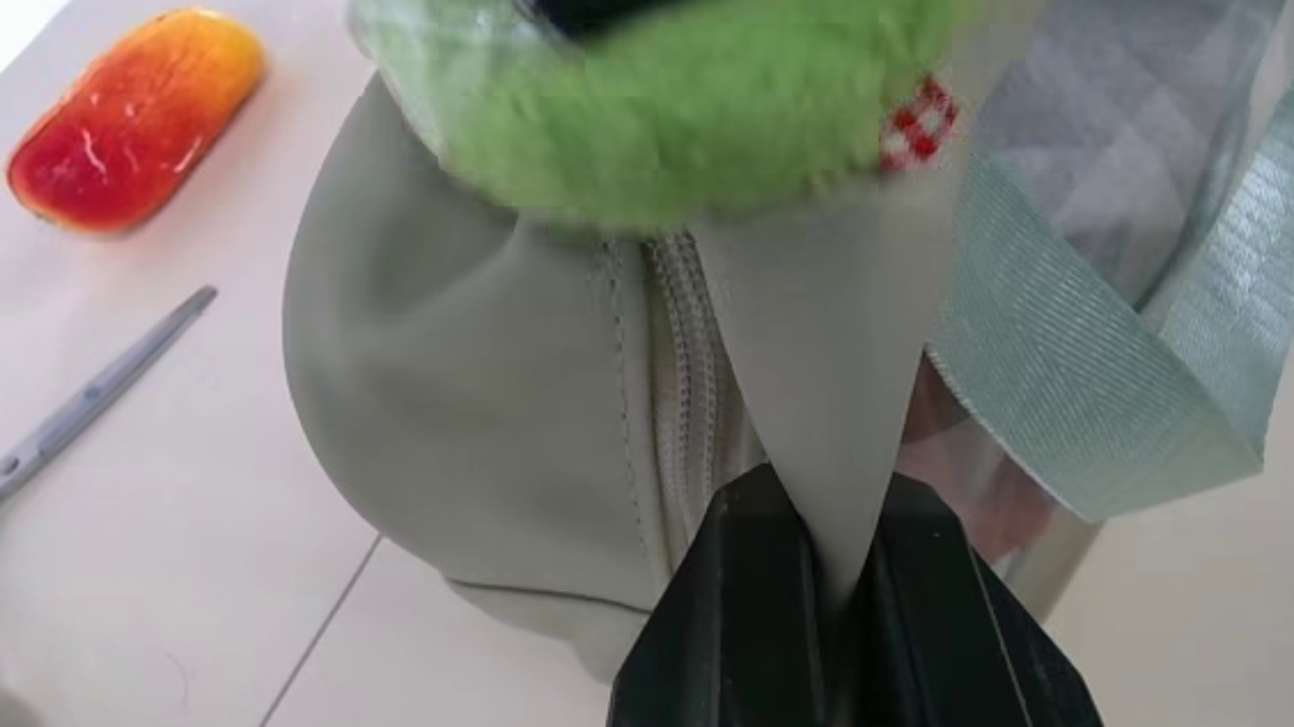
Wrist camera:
**Question:** What distance is the red-and-yellow toy fruit from the camera at?
**Answer:** approx. 14 inches

**Question:** How long is the red-and-yellow toy fruit from one end to the other?
**Answer:** approx. 4 inches

